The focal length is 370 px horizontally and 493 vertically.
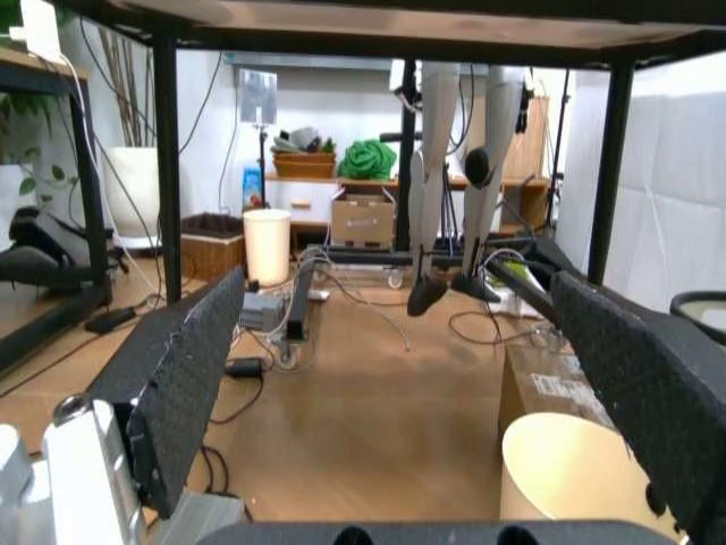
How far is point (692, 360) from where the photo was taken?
7.6 cm

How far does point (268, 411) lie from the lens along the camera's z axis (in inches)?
41.07

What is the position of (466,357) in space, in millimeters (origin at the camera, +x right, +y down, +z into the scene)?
(385, 223, 1354)

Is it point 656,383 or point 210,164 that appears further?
point 210,164

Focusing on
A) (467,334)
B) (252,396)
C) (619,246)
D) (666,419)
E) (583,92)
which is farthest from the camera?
(583,92)

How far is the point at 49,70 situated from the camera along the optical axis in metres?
1.240

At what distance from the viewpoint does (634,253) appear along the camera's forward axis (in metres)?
1.645

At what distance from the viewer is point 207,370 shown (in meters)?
0.095

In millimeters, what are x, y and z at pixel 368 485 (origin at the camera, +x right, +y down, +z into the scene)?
(14, 358, 838)

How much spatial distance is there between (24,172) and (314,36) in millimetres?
2190

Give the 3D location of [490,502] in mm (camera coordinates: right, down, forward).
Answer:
(284, 375, 810)

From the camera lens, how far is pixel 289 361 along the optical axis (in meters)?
1.213

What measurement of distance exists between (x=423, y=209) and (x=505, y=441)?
644mm

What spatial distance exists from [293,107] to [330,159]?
0.481 meters

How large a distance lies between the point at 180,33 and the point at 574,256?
2.086 meters

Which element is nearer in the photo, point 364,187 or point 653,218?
point 653,218

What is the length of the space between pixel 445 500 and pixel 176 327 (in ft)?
2.779

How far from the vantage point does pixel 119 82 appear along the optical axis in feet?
7.032

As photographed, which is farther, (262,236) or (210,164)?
(210,164)

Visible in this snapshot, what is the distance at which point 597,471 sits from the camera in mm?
585

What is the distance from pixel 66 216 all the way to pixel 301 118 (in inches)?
63.69

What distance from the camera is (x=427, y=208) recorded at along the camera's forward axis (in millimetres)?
1111

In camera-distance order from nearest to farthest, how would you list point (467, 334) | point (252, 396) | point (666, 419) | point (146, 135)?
point (666, 419), point (252, 396), point (467, 334), point (146, 135)
